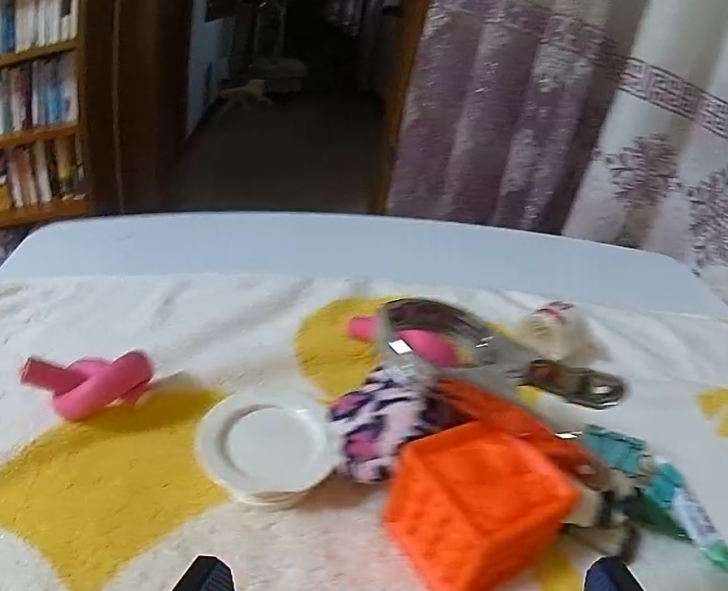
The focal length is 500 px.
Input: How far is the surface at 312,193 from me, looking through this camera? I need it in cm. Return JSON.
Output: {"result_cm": 221}
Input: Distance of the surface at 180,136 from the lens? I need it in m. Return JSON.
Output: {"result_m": 2.55}
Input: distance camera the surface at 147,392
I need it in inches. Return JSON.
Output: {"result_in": 10}
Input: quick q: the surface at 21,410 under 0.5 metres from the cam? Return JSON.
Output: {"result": true}
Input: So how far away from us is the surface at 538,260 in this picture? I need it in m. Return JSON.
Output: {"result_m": 0.48}
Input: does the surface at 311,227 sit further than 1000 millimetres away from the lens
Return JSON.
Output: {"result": false}
